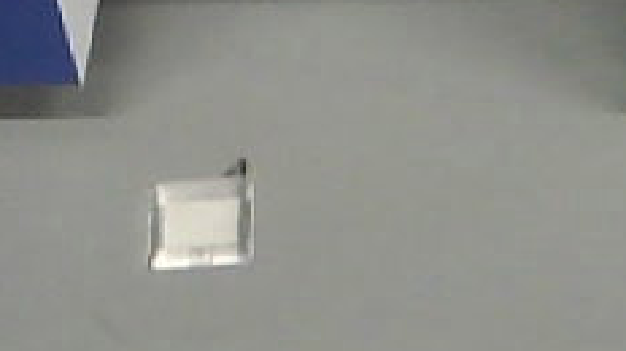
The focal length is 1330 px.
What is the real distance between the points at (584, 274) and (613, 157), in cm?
16.7
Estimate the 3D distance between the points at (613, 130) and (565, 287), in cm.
23.1
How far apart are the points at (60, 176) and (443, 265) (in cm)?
47.4
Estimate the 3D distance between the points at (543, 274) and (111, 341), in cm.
48.3
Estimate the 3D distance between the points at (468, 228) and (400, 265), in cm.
9.3
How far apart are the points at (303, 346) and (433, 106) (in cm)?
37.1
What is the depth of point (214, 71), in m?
1.69
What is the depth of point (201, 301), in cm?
148.6
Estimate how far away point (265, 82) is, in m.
1.69
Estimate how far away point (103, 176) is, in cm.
159.7
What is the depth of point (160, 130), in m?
1.64
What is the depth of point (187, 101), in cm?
166.3
